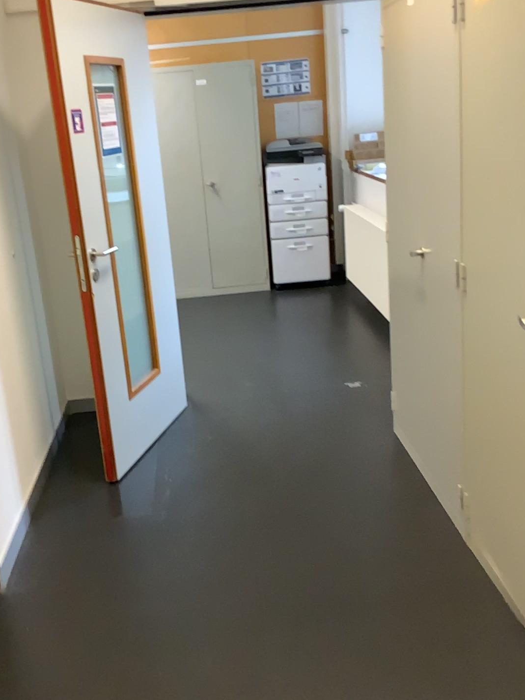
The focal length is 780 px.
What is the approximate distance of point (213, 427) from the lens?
3.89 m

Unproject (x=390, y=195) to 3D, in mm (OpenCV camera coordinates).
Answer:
(503, -608, 3087)

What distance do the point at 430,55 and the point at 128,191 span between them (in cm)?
159

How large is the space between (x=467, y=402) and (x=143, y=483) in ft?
4.88

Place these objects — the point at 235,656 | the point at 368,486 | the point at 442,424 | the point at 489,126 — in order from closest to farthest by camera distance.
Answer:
1. the point at 489,126
2. the point at 235,656
3. the point at 442,424
4. the point at 368,486

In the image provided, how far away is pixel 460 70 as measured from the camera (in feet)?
7.45

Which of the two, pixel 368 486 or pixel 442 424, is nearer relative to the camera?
pixel 442 424

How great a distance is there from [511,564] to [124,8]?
2888mm

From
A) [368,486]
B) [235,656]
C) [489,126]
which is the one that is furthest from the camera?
[368,486]

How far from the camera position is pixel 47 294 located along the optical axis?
3.84 m

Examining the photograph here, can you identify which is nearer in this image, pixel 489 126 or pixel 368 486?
pixel 489 126

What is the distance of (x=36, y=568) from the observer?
9.14 ft

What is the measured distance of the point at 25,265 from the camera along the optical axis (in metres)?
3.66

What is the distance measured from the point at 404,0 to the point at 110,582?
2227 mm

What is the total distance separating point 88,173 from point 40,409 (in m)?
1.17

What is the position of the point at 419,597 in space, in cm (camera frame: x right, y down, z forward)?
(49, 77, 248)

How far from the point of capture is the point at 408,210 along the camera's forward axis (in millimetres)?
3025

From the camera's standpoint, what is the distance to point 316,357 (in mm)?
4931

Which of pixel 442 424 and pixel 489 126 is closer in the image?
pixel 489 126

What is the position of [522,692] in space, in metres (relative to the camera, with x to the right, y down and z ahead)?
(0.67, 0.89, 2.08)

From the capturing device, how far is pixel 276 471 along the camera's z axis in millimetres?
3391

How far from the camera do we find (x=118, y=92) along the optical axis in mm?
3411

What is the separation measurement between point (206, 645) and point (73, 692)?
398mm
